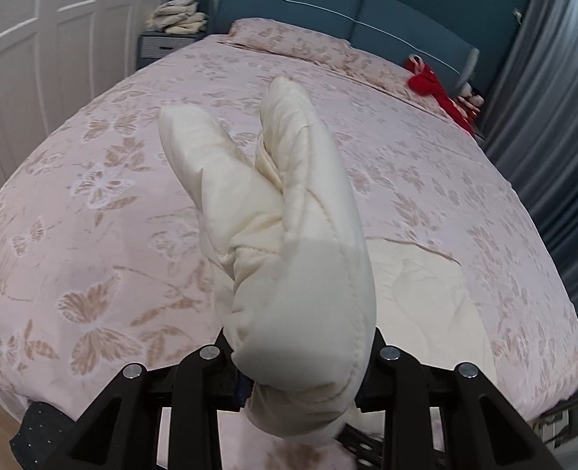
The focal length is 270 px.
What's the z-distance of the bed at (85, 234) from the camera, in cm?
approximately 30.4 cm

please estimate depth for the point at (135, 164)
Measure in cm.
approximately 42.2 cm

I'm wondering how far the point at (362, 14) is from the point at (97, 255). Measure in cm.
approximately 194.3 cm

